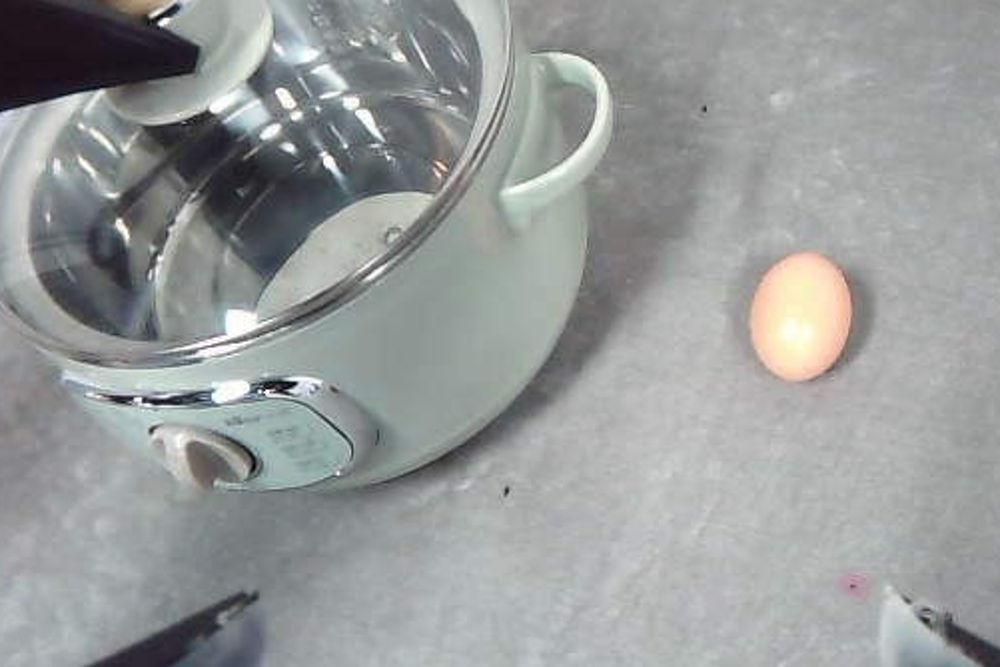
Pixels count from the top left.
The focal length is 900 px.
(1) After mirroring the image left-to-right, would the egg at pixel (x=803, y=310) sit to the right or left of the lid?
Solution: Left
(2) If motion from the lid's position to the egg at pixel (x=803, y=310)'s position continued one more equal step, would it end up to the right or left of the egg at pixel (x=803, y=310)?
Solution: Right
